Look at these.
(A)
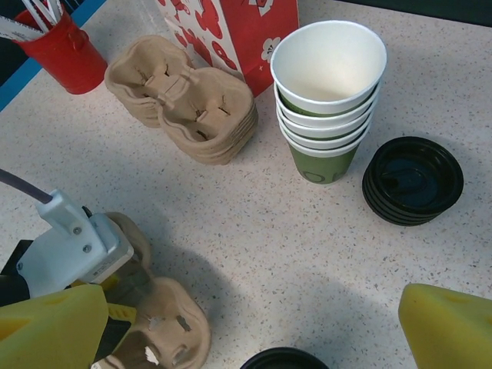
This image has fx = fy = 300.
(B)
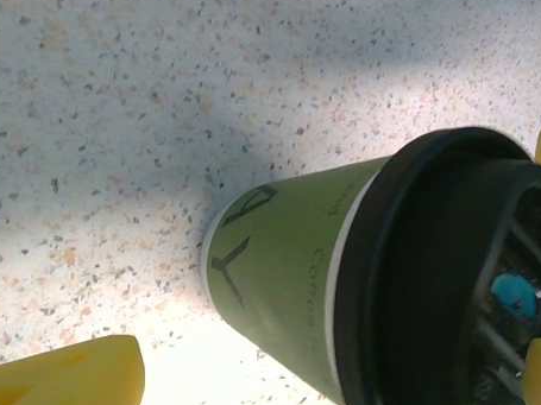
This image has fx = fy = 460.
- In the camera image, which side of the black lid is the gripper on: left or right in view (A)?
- left
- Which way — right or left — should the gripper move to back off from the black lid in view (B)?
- left
